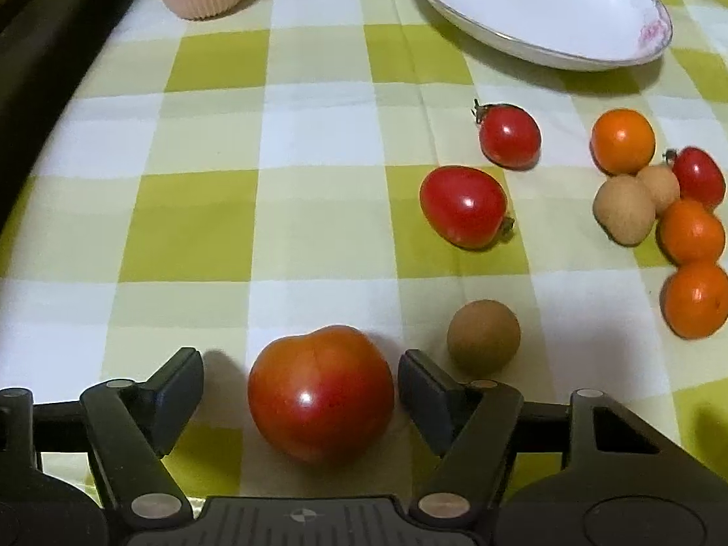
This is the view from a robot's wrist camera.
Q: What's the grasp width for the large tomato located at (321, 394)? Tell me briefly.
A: I'd say 1.6 inches.
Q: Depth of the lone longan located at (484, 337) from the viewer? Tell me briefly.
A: Around 6.0 inches.
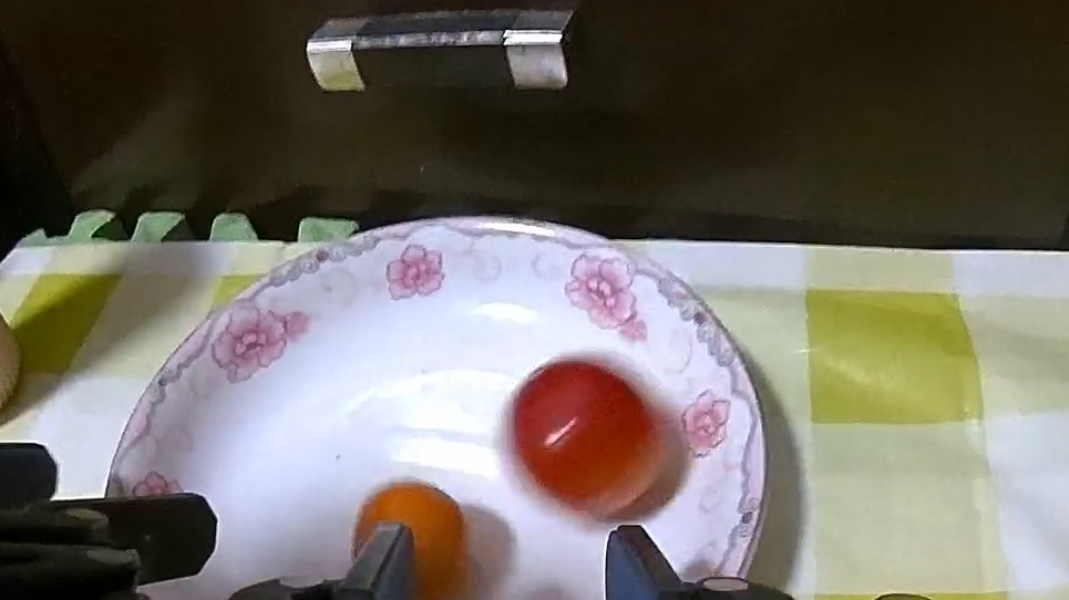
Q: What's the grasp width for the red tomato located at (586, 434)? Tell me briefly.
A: I'd say 1.7 inches.
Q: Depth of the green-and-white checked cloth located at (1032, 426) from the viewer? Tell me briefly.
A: Around 8.5 inches.
